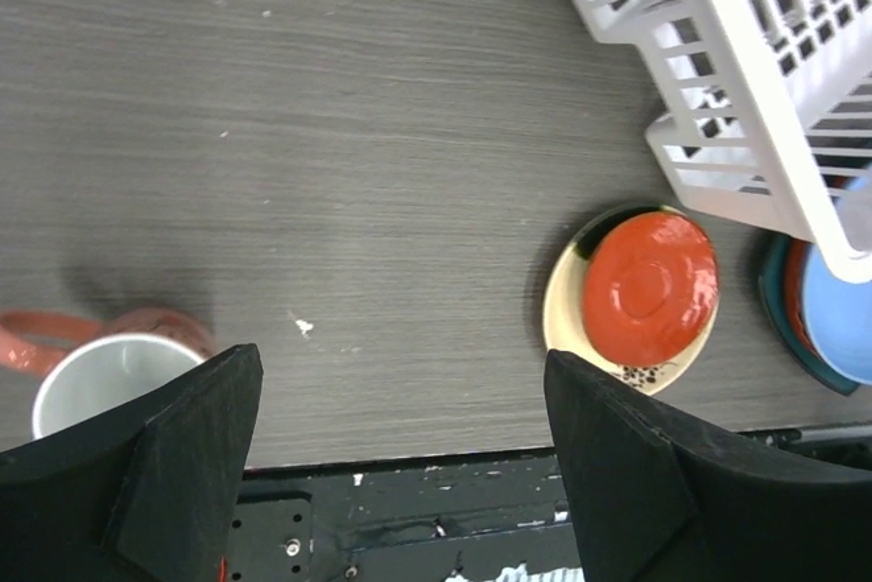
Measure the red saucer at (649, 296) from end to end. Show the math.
Real size ≈ 11.6 cm
Opposite edges: (650, 213), (650, 366)
Size in the image = 366 − 213 = 153 px
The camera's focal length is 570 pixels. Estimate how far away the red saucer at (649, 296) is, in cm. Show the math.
Depth = focal length × real size / size in the image = 570 × 11.6 / 153 = 43.2 cm
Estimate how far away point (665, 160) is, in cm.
39.3
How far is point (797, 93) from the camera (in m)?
0.43
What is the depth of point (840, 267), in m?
0.30
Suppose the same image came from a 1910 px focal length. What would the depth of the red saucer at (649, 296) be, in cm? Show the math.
Depth = focal length × real size / size in the image = 1910 × 11.6 / 153 = 144.8 cm
